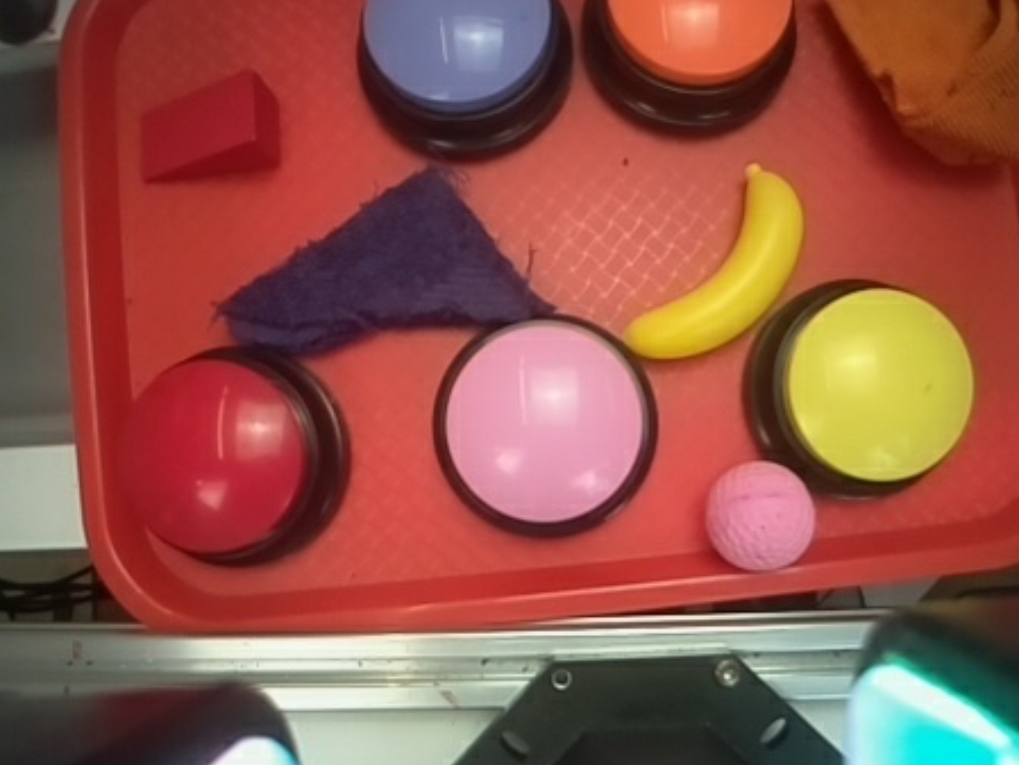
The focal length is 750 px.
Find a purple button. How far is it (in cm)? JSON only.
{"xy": [455, 19], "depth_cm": 26.6}
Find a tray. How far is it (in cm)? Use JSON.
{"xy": [620, 212], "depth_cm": 30.2}
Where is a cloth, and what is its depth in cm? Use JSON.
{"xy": [945, 12], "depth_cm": 28.5}
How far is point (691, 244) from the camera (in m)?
0.302
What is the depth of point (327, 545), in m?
0.292
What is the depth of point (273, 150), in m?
0.295
